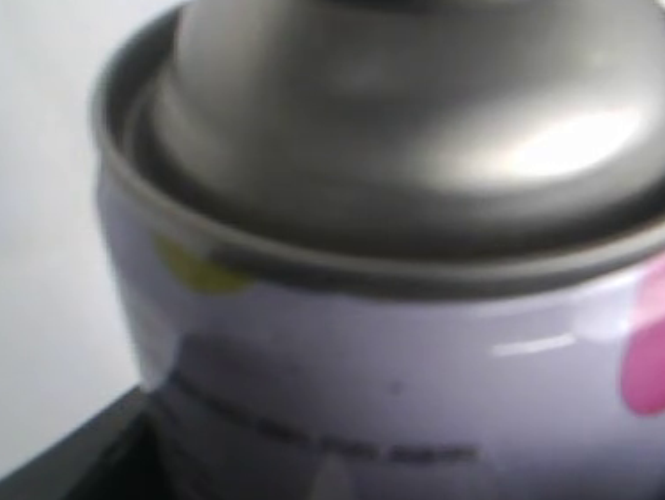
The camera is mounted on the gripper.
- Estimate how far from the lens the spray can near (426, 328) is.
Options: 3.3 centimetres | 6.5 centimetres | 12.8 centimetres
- 6.5 centimetres
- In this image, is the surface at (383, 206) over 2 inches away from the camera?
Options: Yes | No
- Yes
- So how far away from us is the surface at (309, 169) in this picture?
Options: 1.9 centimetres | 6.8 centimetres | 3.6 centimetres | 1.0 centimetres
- 6.8 centimetres
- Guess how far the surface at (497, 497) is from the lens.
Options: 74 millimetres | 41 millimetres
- 74 millimetres
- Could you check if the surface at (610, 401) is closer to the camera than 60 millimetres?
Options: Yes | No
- No
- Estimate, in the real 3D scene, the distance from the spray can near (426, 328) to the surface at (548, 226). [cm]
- 1.4 centimetres.
